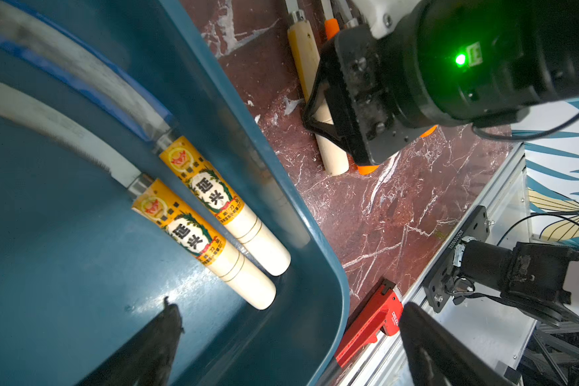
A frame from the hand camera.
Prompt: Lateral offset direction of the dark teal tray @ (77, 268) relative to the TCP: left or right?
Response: left

